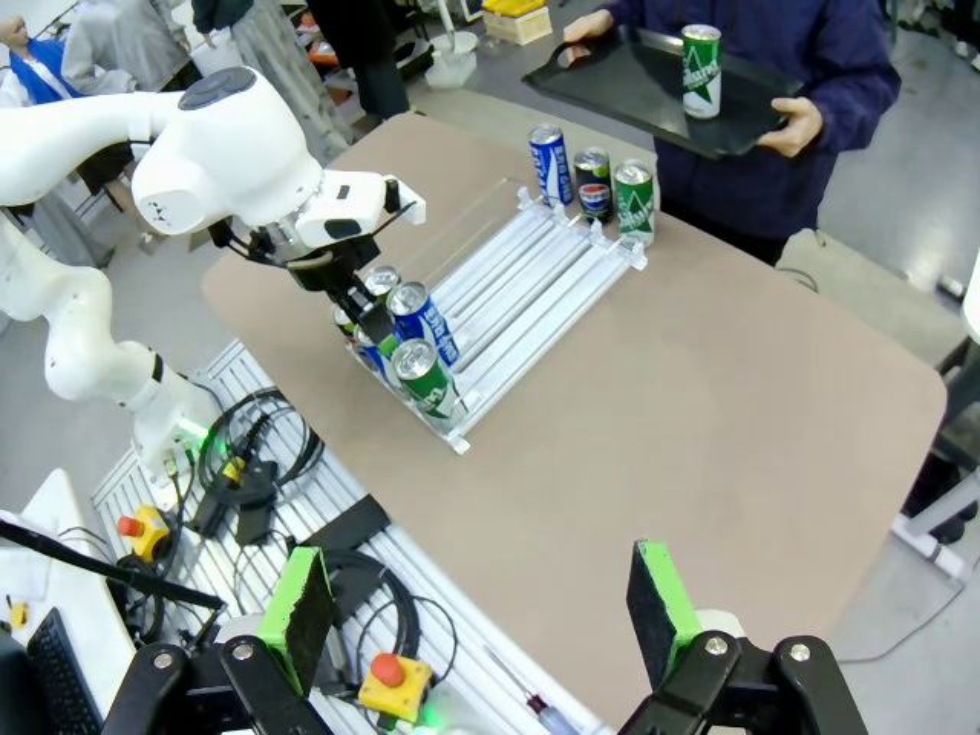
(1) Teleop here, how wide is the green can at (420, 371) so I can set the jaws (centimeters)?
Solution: 4.7
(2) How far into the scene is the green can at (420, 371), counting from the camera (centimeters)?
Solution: 59.2
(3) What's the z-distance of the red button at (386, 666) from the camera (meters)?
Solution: 0.623
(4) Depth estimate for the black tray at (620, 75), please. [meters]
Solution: 0.733
